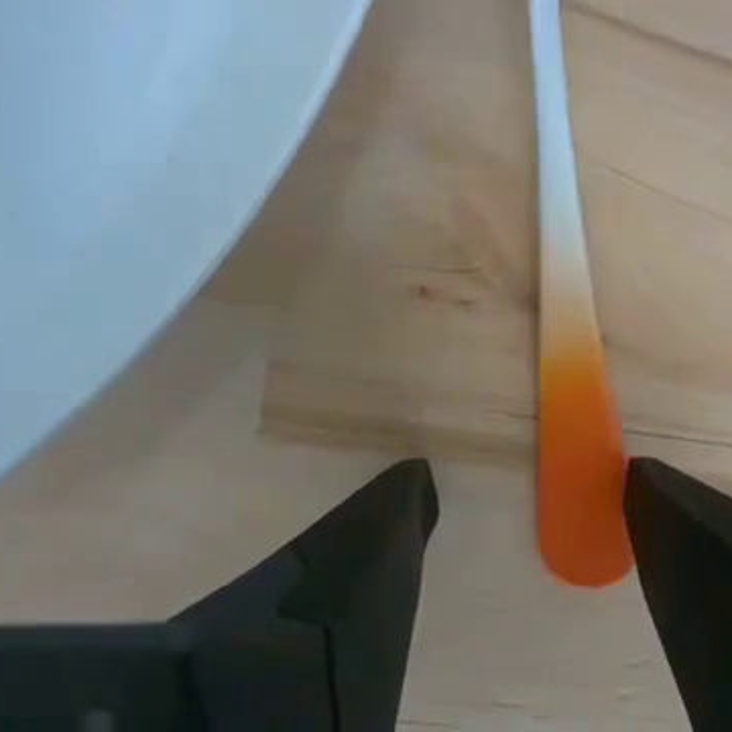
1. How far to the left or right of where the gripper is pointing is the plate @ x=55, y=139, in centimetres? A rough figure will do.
6 to the left
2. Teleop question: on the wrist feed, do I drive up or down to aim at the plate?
up
